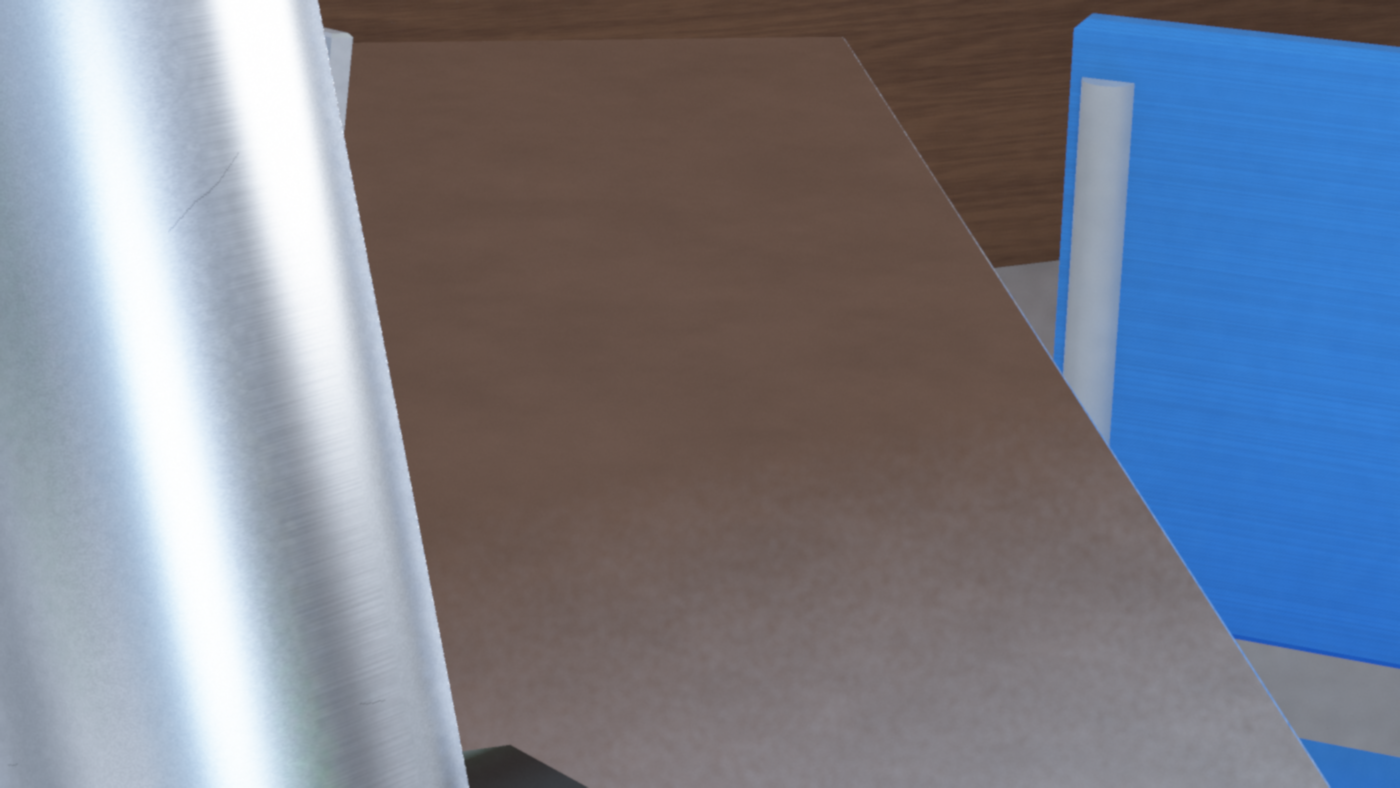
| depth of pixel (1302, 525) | 160cm |
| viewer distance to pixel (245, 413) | 45cm |
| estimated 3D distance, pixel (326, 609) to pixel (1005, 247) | 345cm |
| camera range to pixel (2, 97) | 43cm |
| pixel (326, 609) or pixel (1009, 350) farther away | Pixel (1009, 350) |
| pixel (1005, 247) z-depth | 387cm |
